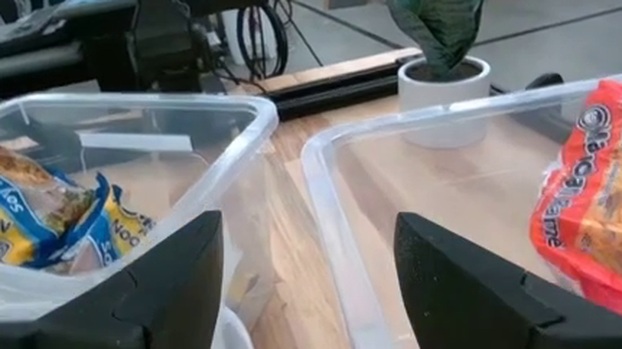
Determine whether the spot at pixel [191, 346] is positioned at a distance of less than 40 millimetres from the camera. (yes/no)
No.
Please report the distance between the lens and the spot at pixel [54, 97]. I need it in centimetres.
Close to 35.6 centimetres.
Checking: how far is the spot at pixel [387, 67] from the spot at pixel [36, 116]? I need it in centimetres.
It's about 49.8 centimetres.
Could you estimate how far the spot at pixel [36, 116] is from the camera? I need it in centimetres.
Around 36.2 centimetres.
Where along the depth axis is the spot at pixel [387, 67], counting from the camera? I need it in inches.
It's 27.9 inches away.
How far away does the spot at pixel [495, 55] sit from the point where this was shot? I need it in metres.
I'd say 2.753 metres.
